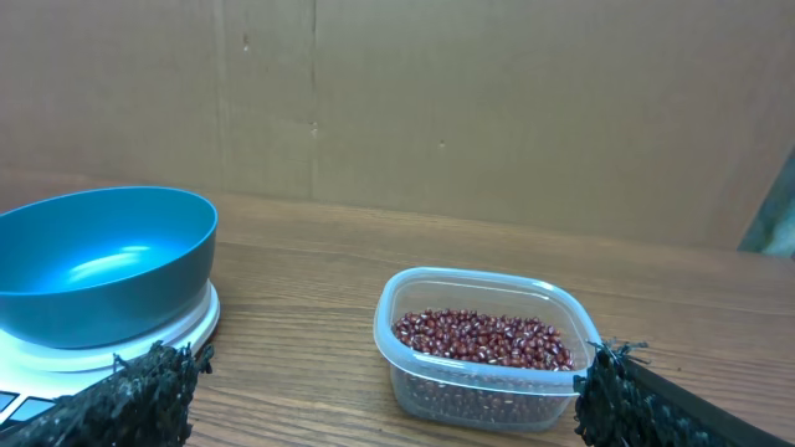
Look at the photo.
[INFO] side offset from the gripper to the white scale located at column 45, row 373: 242 millimetres left.
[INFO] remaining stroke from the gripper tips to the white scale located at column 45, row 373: 134 millimetres.
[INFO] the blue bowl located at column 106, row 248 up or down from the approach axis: Down.
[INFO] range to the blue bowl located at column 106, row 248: 374 millimetres.
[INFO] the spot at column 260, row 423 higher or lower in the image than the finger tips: Lower.
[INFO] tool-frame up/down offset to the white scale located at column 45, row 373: 139 millimetres down.
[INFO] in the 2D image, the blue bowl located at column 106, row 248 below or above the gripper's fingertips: Above.
